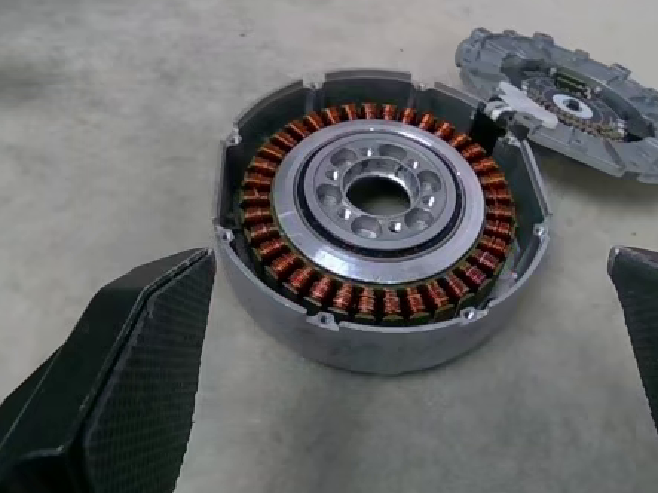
Next, the distance between the spot at pixel (52, 8) and the spot at pixel (259, 135). [inches]
=> 3.5 in
What distance is the spot at pixel (21, 30) from the camera at in inches?
=> 6.6 in
Depth reading at the spot at pixel (480, 260) in inches?
=> 4.7 in
camera to the spot at pixel (461, 360) distance pls
[inches]
=> 4.9 in
Determine whether the spot at pixel (52, 8) is positioned at a distance of less than 10 in from the camera. Answer yes or no.
=> Yes
Depth of the spot at pixel (49, 103) from the viewer in inches?
=> 6.0 in
Which one is closer to the lens, the spot at pixel (128, 15) or the spot at pixel (259, 135), in this image?
=> The spot at pixel (259, 135)
